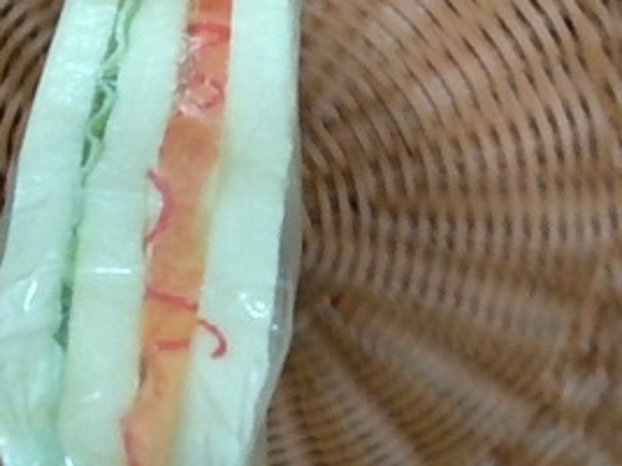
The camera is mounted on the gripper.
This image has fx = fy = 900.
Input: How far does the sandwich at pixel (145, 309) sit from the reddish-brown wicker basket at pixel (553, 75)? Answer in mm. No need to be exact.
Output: 134
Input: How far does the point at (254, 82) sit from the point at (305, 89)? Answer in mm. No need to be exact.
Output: 68
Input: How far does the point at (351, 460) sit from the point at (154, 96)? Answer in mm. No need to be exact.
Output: 146
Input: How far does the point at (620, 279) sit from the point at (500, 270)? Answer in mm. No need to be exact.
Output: 31
